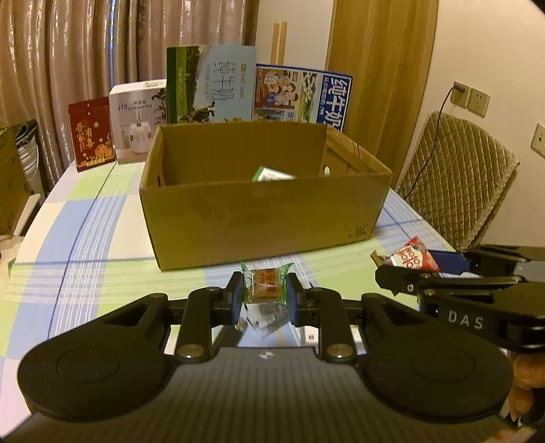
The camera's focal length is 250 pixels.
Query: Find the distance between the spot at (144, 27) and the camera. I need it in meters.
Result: 0.983
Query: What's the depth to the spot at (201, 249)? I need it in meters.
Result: 0.315
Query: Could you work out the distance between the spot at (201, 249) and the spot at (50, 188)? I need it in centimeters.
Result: 166.1
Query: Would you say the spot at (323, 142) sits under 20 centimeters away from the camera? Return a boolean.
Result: False
